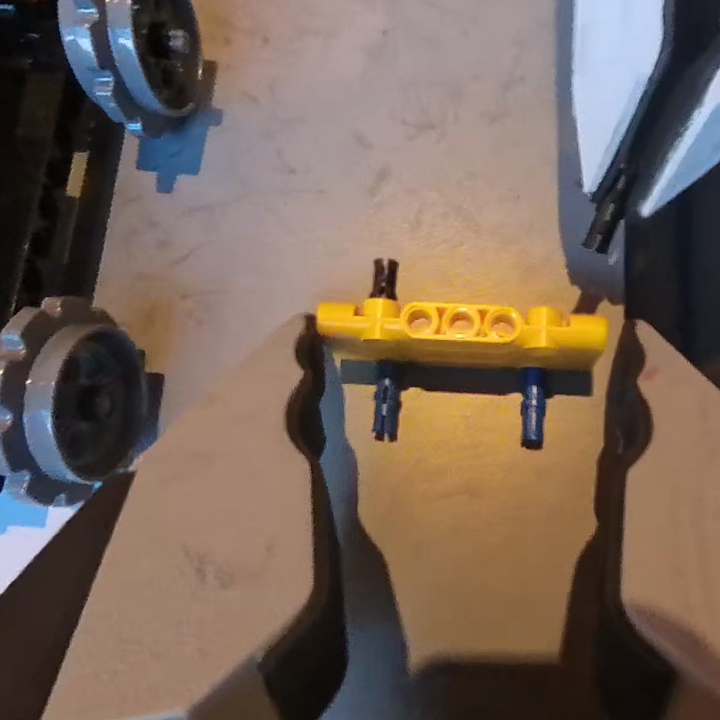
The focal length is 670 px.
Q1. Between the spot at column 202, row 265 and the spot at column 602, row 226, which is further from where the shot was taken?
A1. I think the spot at column 202, row 265.

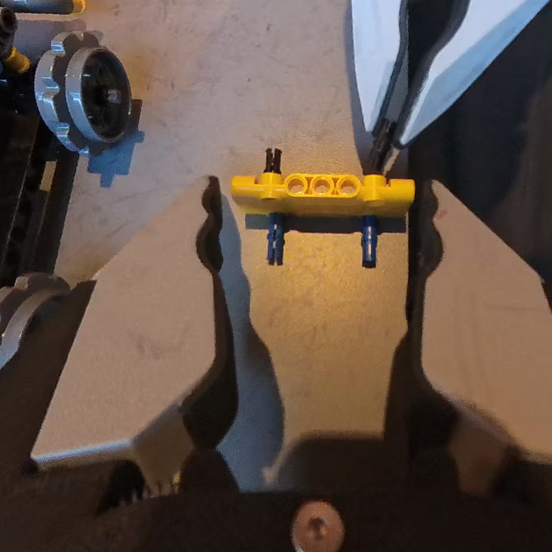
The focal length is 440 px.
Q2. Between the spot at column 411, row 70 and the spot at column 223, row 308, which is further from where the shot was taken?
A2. I think the spot at column 411, row 70.

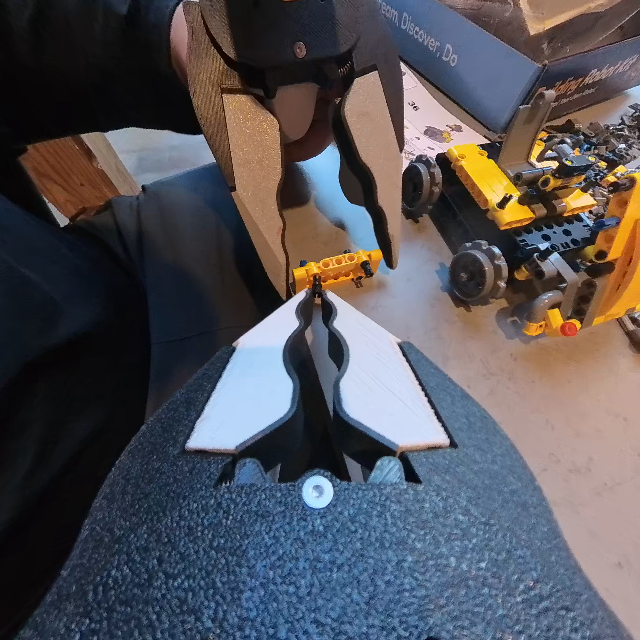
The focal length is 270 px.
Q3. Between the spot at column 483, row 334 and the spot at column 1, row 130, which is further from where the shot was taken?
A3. I think the spot at column 1, row 130.

